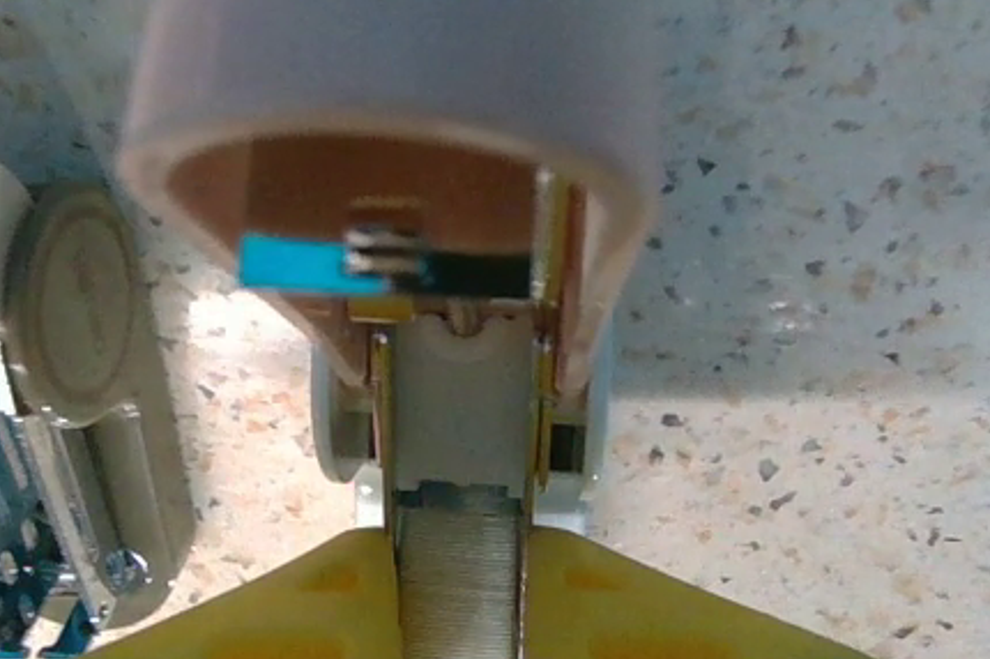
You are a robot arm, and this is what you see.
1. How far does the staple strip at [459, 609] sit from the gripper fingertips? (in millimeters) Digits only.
3
